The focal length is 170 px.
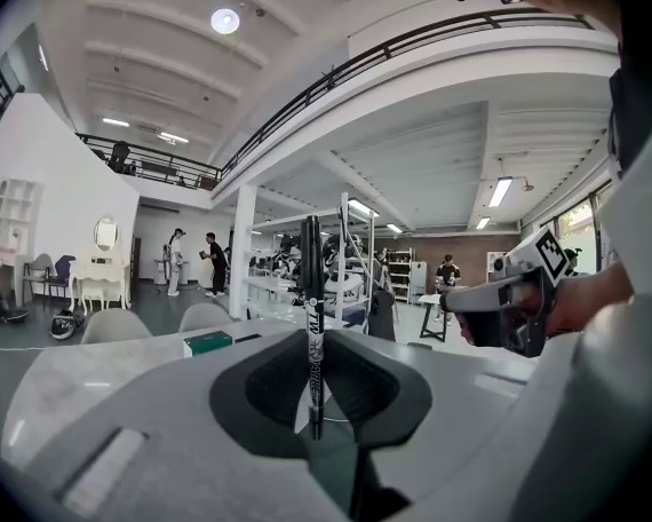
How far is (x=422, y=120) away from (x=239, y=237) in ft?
10.30

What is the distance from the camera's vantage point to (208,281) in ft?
17.54

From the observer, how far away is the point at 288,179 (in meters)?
3.13

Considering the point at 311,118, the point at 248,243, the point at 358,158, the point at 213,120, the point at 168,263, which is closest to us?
the point at 311,118

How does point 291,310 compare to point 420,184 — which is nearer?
point 291,310

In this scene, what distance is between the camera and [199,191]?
403.2 centimetres

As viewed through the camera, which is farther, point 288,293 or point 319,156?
point 319,156

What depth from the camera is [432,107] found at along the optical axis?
1.01 metres

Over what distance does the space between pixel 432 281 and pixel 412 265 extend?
936mm

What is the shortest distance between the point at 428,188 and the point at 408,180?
1.909 ft

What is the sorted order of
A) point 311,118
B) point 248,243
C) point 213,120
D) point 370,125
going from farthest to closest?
point 213,120
point 248,243
point 311,118
point 370,125

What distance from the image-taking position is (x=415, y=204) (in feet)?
13.09

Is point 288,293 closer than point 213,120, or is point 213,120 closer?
point 288,293

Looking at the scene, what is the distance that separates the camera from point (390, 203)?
4.07 meters

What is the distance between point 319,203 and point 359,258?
3.19m

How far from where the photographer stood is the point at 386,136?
1817 mm

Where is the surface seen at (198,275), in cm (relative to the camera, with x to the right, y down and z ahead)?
(-434.9, 56.0, 506.5)

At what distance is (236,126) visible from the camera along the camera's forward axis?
407.0 cm

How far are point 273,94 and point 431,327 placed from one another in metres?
6.71

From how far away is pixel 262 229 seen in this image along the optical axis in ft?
8.77

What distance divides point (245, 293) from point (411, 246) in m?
5.66

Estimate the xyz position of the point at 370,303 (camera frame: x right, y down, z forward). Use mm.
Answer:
(501, 491, 1927)

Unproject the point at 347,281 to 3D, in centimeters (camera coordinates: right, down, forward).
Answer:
(20.5, 19.5, 166.7)
